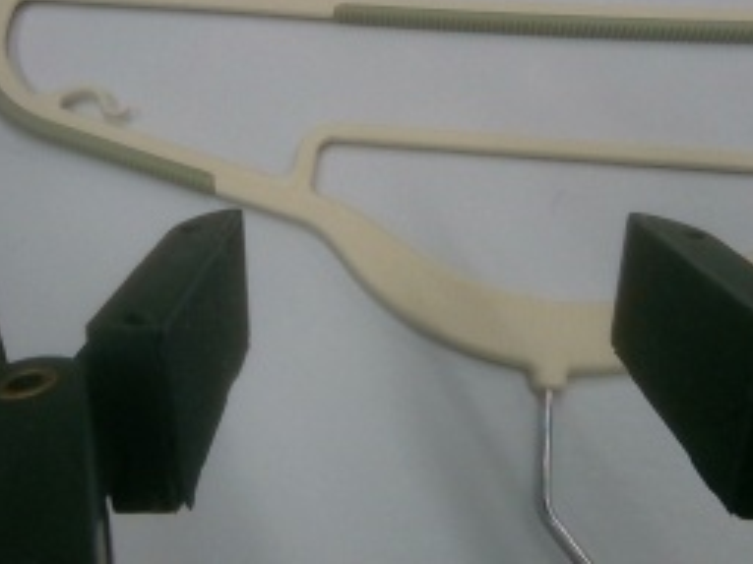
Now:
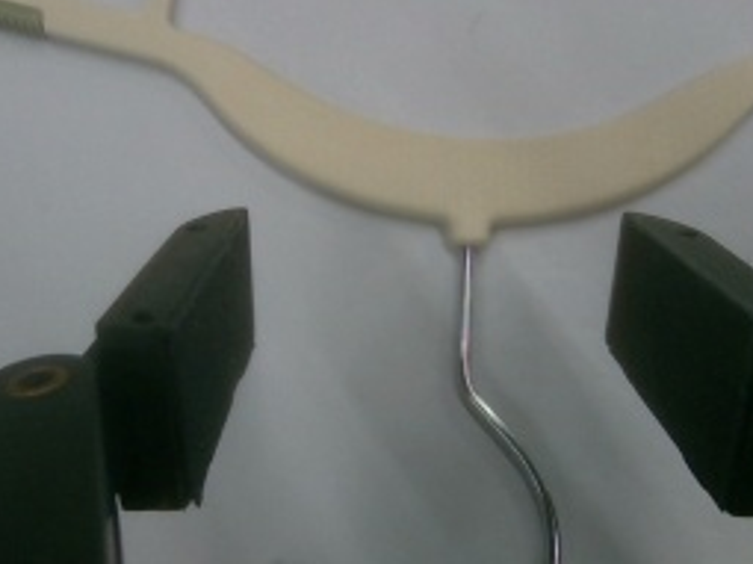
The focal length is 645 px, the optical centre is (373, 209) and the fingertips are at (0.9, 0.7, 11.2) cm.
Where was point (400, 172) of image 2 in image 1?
[494, 324]
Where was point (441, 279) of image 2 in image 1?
[526, 416]
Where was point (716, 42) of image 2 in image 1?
out of view
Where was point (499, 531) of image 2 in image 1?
out of view
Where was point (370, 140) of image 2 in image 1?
[471, 295]
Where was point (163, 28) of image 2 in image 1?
[306, 192]
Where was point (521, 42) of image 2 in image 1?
[594, 219]
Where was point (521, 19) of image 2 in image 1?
[595, 199]
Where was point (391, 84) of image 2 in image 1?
[488, 248]
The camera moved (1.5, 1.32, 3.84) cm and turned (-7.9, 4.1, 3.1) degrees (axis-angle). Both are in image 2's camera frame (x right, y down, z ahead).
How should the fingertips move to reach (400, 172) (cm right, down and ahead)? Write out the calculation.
Same point in image 1: (494, 324)
Lens distortion: small
Without the rotation = (494, 324) rotated by (7.9, -4.1, -3.1) degrees = (449, 228)
Shift in y = 228 - 172 = 56 px
Pixels from centre = 228 - 209 = 19 px
Depth = (focal length * move down - pixels from centre * move ahead) / shift = (645 * 1.32 - 19 * 3.84) / 56 = (851.4 - 72.96) / 56 = 778.44 / 56 = 13.9 cm
Right of the camera = (x - centre x) * depth / focal length = (400 - 373) * 13.9 / 645 = 0.6 cm
Down from the camera = (y - centre y) * depth / focal length = (172 - 209) * 13.9 / 645 = -0.8 cm
Offset = (right, down, depth) - fingertips = (0.6, -0.8, 13.9) - (0.9, 0.7, 11.2) = (-0.3, -1.5, 2.7) cm
If I closed now, would that point be between the fingertips? no
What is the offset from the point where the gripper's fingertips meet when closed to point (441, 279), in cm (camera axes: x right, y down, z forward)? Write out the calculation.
Same point in image 1: (526, 416)
Lens distortion: small
Without the rotation = (526, 416) rotated by (7.9, -4.1, -3.1) degrees = (482, 312)
Shift in x = 482 - 441 = 41 px
Pixels from centre = 482 - 373 = 109 px
Depth = (focal length * move right - pixels from centre * move ahead) / shift = (645 * 1.5 - 109 * 3.84) / 41 = (967.5 - 418.56) / 41 = 548.94 / 41 = 13.4 cm
Right of the camera = (x - centre x) * depth / focal length = (441 - 373) * 13.4 / 645 = 1.4 cm
Down from the camera = (y - centre y) * depth / focal length = (279 - 209) * 13.4 / 645 = 1.5 cm
Offset = (right, down, depth) - fingertips = (1.4, 1.5, 13.4) - (0.9, 0.7, 11.2) = (0.5, 0.8, 2.2) cm
If I closed now, would that point be between the fingertips? no
